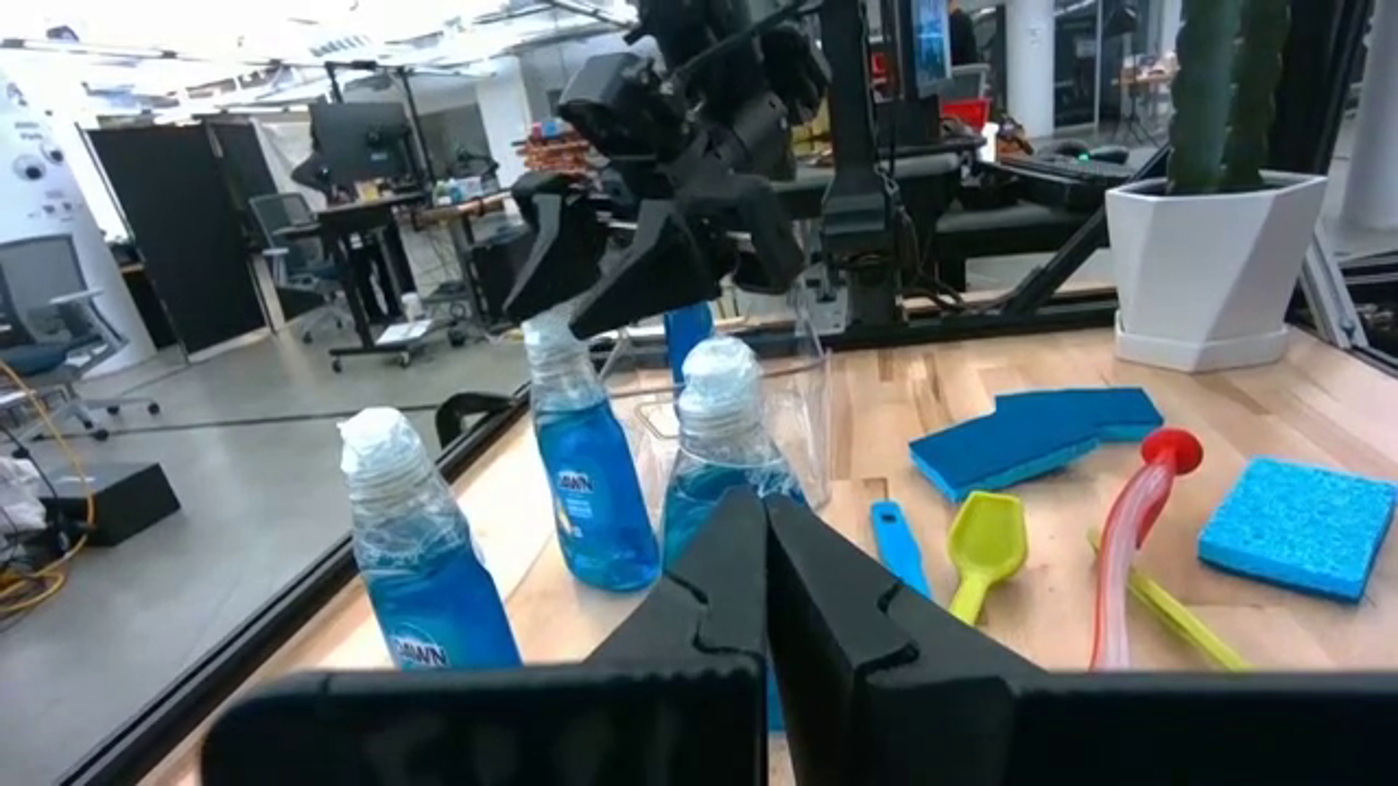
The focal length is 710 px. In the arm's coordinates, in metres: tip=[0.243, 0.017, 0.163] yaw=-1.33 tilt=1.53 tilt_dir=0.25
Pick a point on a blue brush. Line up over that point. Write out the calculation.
Blue brush: pixel (1008, 446)
Going straight down, the gripper lands: below the image
Offset right in the image ≈ 0.156 m
Offset up in the image ≈ 0.314 m
Image right, in the arm's axes = (cos(yaw), sin(yaw)) = (cos(-1.33), sin(-1.33)) = (0.238, -0.971)
Image up, in the arm's axes = (-sin(yaw), cos(yaw)) = (0.971, 0.238)
Move = offset right × image right + offset up × image up = 0.156 × (0.238, -0.971) + 0.314 × (0.971, 0.238) = (0.342, -0.077) m
Target = tip + move = (0.243, 0.017) + (0.342, -0.077) = (0.585, -0.060) m
Length of the move = √(0.342² + (-0.077)²) = 0.351 m
Already lined up (within 0.02 m)? 0.351 ≥ 0.02, so no
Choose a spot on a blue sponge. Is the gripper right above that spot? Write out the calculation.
Blue sponge: pixel (1298, 525)
Going straight down, the gripper lands: below the image
Offset right in the image ≈ 0.250 m
Offset up in the image ≈ 0.197 m
Image right, in the arm's axes = (cos(yaw), sin(yaw)) = (cos(-1.33), sin(-1.33)) = (0.238, -0.971)
Image up, in the arm's axes = (-sin(yaw), cos(yaw)) = (0.971, 0.238)
Move = offset right × image right + offset up × image up = 0.250 × (0.238, -0.971) + 0.197 × (0.971, 0.238) = (0.251, -0.196) m
Target = tip + move = (0.243, 0.017) + (0.251, -0.196) = (0.494, -0.179) m
Length of the move = √(0.251² + (-0.196)²) = 0.318 m
Lined up (within 0.02 m)? 0.318 ≥ 0.02, so no
